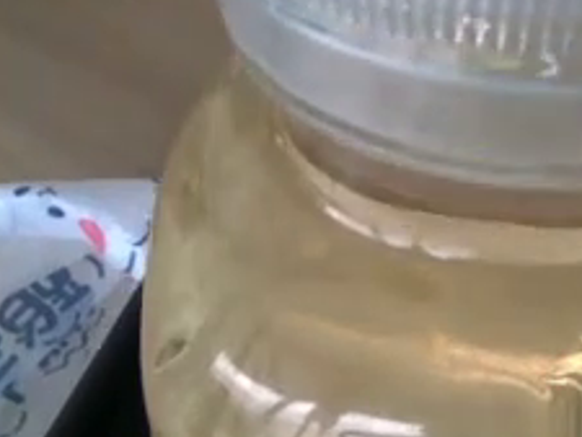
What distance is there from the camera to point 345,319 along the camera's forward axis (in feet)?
0.230

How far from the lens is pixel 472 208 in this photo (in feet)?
0.226

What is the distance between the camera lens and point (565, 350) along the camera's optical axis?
0.223 ft

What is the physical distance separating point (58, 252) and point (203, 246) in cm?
25.5

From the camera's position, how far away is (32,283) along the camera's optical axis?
33.1cm

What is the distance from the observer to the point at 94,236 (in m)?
0.289

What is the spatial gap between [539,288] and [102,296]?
0.939 ft

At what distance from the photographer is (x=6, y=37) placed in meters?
0.517

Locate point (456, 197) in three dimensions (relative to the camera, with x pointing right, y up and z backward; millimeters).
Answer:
(14, 2, -69)

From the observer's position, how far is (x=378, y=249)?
0.071 meters

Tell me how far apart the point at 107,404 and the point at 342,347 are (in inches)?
1.22

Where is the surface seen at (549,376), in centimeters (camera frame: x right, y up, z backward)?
(2.1, -1.3, -6.7)

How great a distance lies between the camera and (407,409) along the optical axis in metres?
0.067

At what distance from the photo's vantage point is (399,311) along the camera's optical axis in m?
0.069

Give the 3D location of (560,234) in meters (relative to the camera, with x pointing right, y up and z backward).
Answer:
(0.023, -0.001, -0.070)

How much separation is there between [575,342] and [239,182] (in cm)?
3.3
